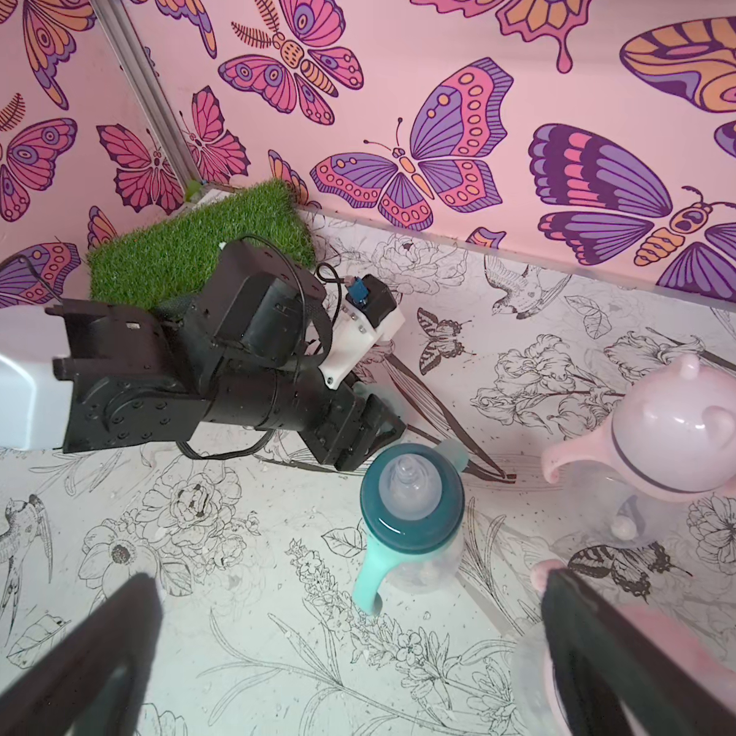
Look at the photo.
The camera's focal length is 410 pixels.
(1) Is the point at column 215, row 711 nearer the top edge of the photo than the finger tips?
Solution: No.
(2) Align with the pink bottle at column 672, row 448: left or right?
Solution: Right.
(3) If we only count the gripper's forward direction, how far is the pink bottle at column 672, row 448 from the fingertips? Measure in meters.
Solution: 0.131 m.
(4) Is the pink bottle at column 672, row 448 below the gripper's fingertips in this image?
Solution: No.
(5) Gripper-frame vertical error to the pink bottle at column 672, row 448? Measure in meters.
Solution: 0.060 m down.
